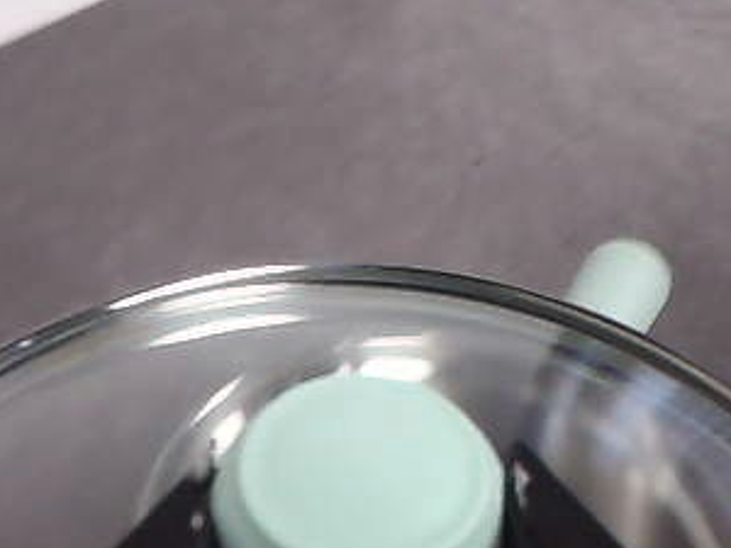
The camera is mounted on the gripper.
Prompt: Estimate the distance between the camera and pixel x=35, y=337. Tell me briefly.
Response: It's roughly 0.174 m from the lens.

Prompt: From where the camera stands, is pixel x=135, y=444 or pixel x=637, y=105 closer? Tell me briefly.
Response: Pixel x=135, y=444, it seems.

Prompt: Let me know the depth of pixel x=566, y=69. Tell me briefly.
Response: Around 0.700 m.

Prompt: Range to pixel x=181, y=415? Tell me briefly.
Response: 0.174 m or so.

